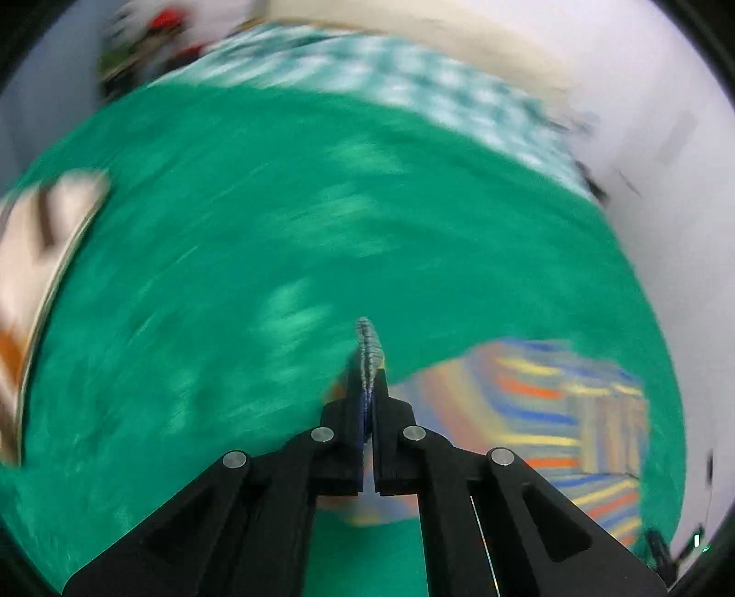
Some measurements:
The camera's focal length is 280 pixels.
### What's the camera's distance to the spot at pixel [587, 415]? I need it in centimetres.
I'd say 25.9 cm.

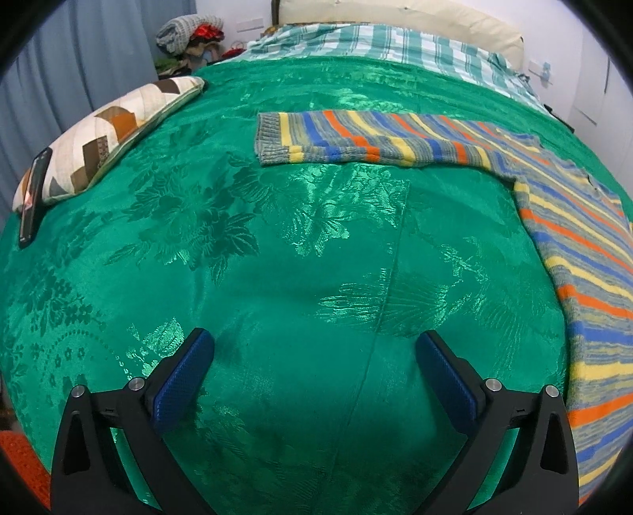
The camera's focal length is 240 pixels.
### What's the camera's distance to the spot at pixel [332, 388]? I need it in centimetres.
I'd say 8.1 cm.

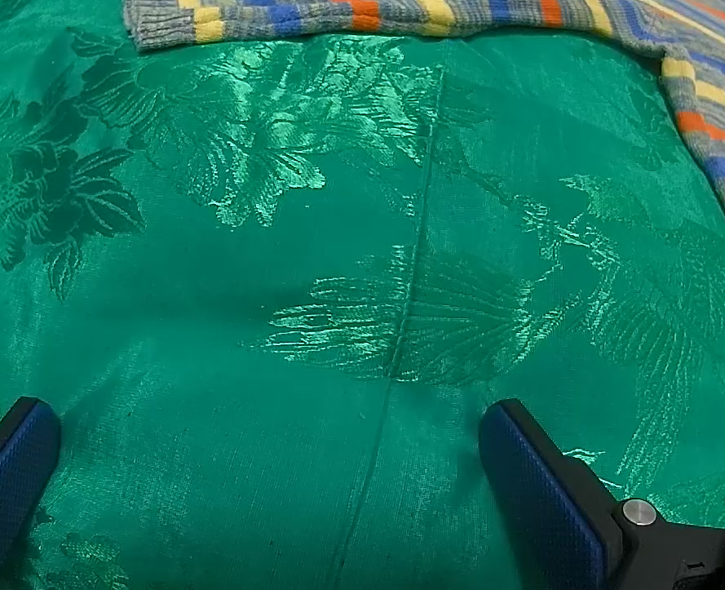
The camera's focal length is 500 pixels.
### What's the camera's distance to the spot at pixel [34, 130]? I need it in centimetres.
I'd say 12.6 cm.

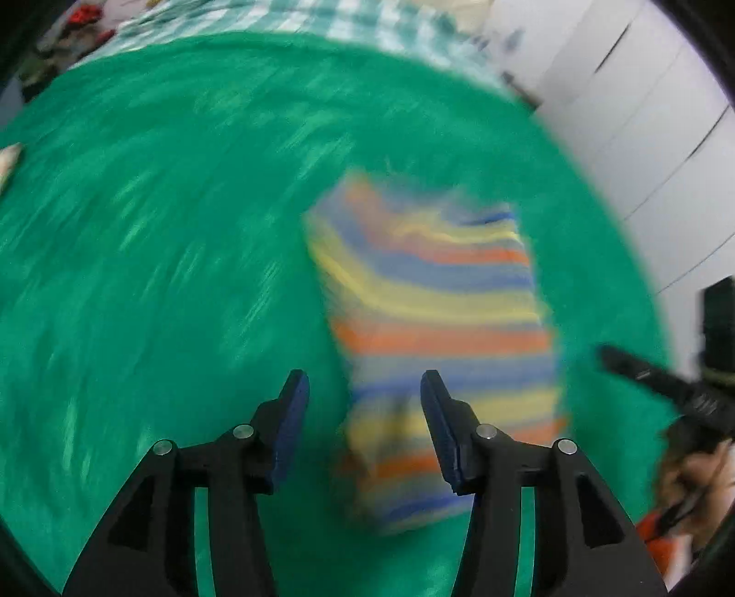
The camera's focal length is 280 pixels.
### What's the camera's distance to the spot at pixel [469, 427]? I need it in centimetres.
I'd say 8.0 cm.

